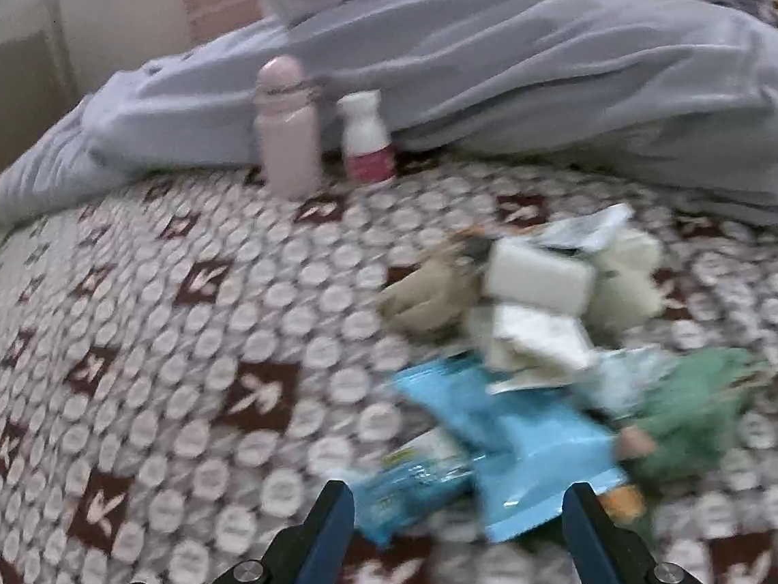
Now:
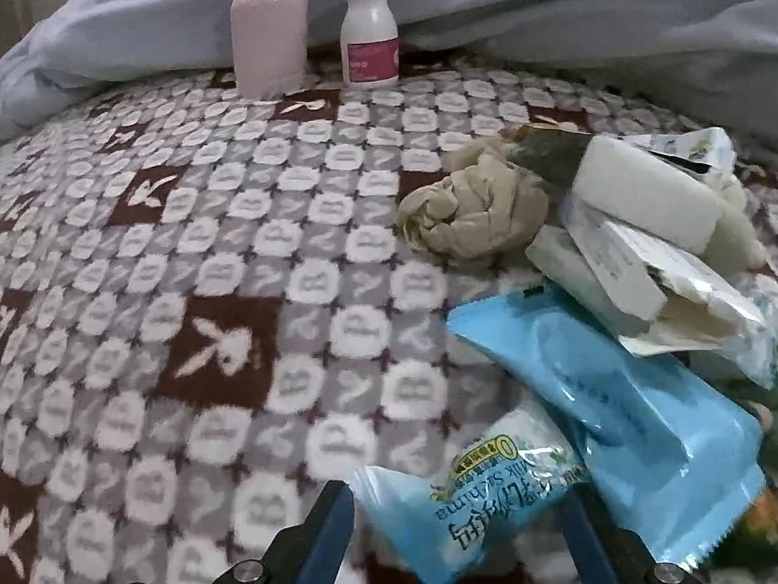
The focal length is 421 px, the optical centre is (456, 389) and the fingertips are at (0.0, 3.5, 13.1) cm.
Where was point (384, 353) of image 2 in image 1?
[363, 399]
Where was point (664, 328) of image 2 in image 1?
[529, 374]
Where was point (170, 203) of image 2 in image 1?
[222, 291]
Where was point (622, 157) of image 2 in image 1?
[509, 255]
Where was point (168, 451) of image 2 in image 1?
[223, 457]
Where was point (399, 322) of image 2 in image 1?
[375, 378]
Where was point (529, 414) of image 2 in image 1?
[436, 435]
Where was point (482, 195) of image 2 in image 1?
[427, 289]
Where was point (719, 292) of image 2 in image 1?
[554, 347]
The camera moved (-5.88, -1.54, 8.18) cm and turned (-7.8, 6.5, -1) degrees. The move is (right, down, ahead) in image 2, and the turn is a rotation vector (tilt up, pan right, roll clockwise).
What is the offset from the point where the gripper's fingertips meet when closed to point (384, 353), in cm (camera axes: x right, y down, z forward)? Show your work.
In image 1: (363, 399)
Lens distortion: small
Without the rotation = (363, 399) rotated by (7.8, -6.5, 1) degrees = (311, 339)
Disparity in x = 311 - 384 = -73 px
Pixels from centre = 311 - 456 = -145 px
Depth = (focal length * move right - pixels from centre * move ahead) / disparity = (421 * (-5.88) - (-145) * 8.18) / (-73) = (-2475.48 - (-1186.1)) / (-73) = -1289.38 / (-73) = 17.7 cm
Right of the camera = (x - centre x) * depth / focal length = (384 - 456) * 17.7 / 421 = -3.0 cm
Down from the camera = (y - centre y) * depth / focal length = (353 - 389) * 17.7 / 421 = -1.5 cm
Offset = (right, down, depth) - fingertips = (-3.0, -1.5, 17.7) - (0.0, 3.5, 13.1) = (-3.0, -5.0, 4.6) cm
Between the fingers? no
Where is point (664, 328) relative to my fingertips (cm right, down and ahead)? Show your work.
In image 1: (529, 374)
Lens distortion: too large to triangulate
Depth ≈ 12.1 cm
Right of the camera ≈ 6.6 cm
Down from the camera ≈ -1.9 cm
Offset = (right, down, depth) - fingertips = (6.6, -1.9, 12.1) - (0.0, 3.5, 13.1) = (6.6, -5.4, -1.0) cm
Between the fingers? no
